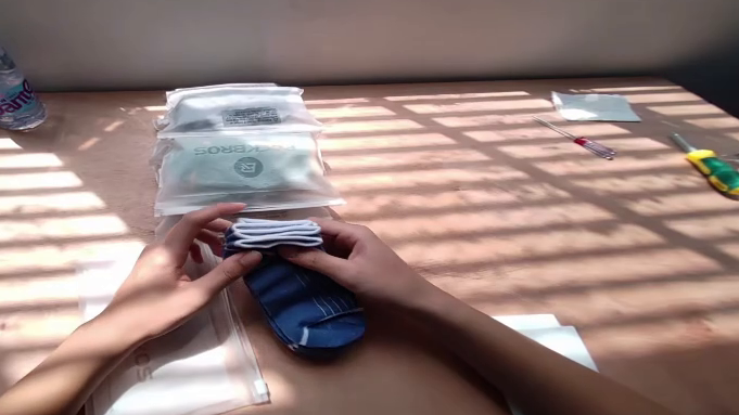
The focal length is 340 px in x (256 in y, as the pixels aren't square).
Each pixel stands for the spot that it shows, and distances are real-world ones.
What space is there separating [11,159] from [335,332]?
0.470 metres

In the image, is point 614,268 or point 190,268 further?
point 614,268

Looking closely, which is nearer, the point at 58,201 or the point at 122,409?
the point at 122,409

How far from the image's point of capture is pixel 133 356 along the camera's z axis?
258 mm

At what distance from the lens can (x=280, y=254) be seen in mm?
285

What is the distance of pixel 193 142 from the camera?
0.331m

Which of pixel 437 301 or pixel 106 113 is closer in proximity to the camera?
pixel 437 301

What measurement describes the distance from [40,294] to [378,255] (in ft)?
1.045

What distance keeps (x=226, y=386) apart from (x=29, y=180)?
0.374 metres

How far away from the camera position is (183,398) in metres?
0.258

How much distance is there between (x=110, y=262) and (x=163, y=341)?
0.117 m

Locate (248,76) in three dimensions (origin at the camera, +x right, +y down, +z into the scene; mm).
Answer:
(-195, -292, 519)

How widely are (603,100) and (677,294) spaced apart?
0.443 metres

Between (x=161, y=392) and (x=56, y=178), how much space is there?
1.087ft

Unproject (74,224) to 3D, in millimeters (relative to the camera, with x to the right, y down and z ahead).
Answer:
(-321, 30, 300)

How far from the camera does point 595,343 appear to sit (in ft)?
1.430

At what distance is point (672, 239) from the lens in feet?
1.853

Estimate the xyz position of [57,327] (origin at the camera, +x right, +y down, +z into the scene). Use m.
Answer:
(-0.274, 0.148, 0.245)

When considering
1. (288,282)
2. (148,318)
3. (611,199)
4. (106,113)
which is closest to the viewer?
(148,318)

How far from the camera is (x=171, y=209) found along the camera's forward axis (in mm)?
296

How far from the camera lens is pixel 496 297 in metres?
0.428

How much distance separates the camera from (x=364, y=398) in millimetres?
319

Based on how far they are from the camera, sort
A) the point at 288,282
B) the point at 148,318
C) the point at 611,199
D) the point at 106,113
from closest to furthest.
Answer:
1. the point at 148,318
2. the point at 288,282
3. the point at 106,113
4. the point at 611,199
